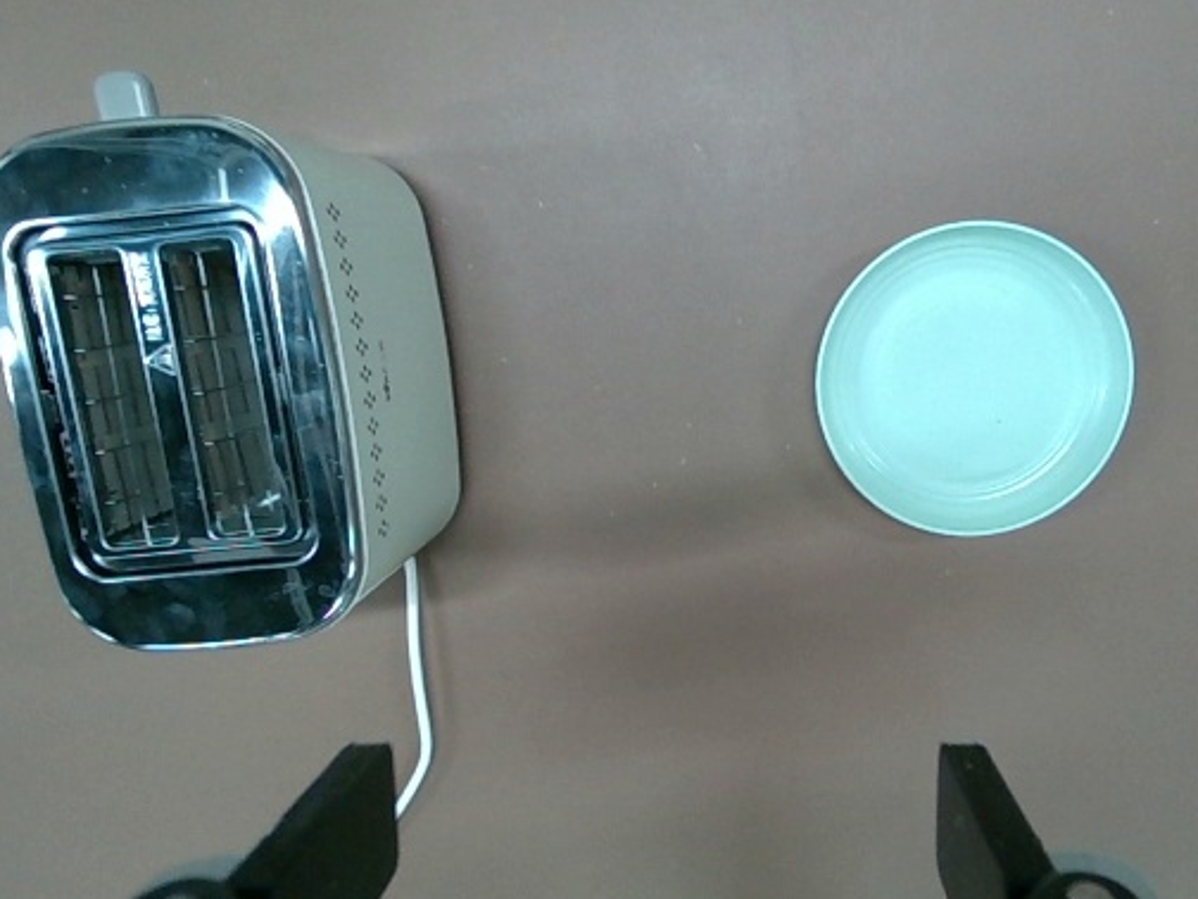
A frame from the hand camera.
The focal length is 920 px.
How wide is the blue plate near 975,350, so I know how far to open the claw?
7.9 inches
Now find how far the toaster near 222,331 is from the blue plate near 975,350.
17.0 inches
